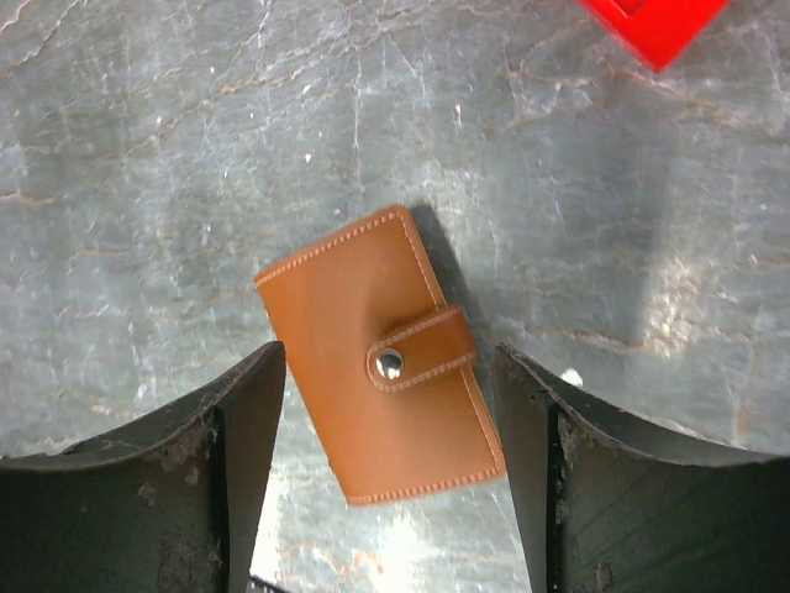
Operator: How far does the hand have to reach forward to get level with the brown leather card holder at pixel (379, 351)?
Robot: 1.6 centimeters
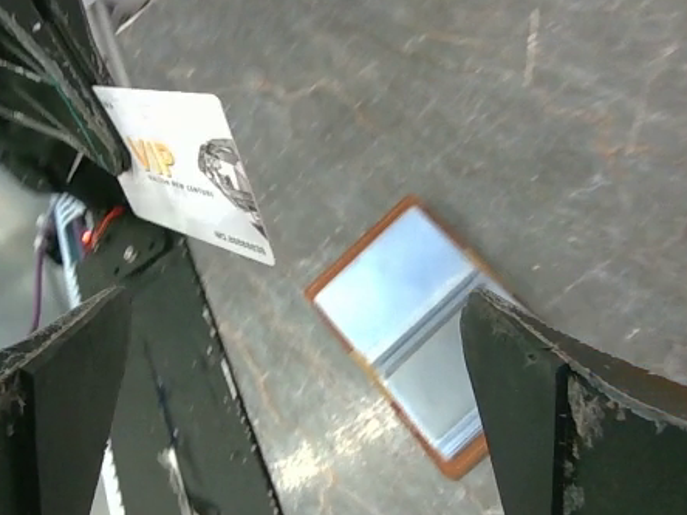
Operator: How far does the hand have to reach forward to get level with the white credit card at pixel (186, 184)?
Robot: 5.1 centimeters
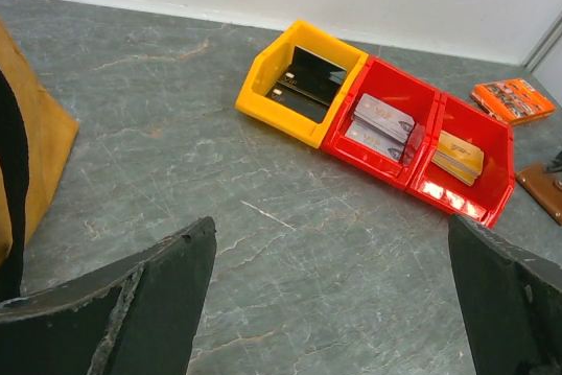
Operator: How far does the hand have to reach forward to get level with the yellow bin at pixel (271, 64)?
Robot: 38.3 centimeters
